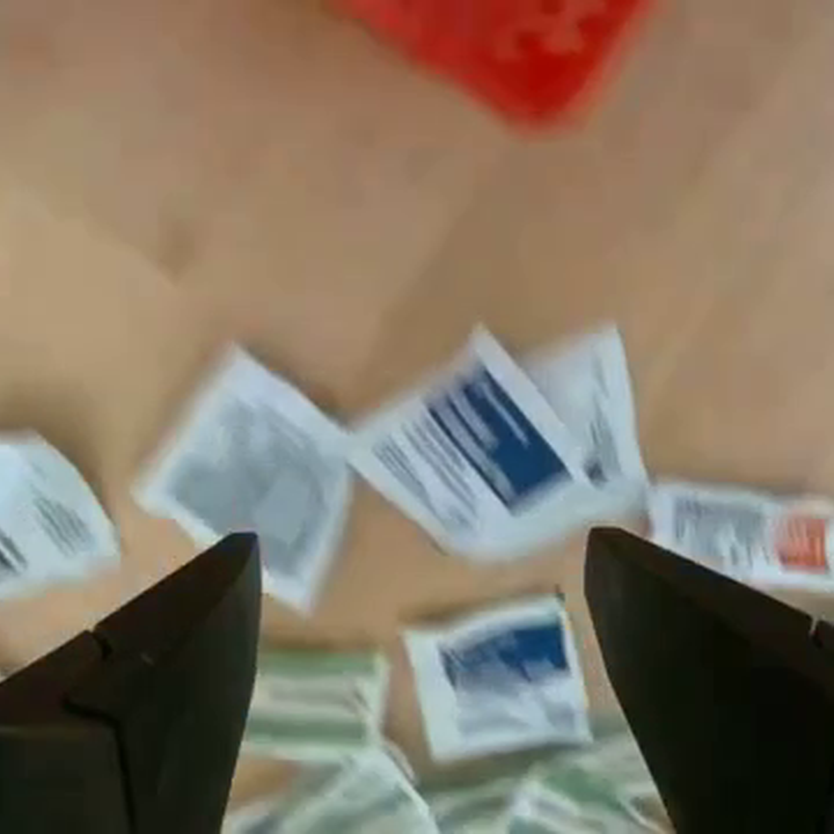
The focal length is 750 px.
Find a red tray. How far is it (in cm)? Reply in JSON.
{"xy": [524, 49], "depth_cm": 11.9}
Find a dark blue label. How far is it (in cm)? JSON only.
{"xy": [485, 425], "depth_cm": 19.0}
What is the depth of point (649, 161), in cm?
18.0
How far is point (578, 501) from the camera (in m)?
0.20
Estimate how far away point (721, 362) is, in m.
0.20
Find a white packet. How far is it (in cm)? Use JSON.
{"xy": [246, 473], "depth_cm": 19.0}
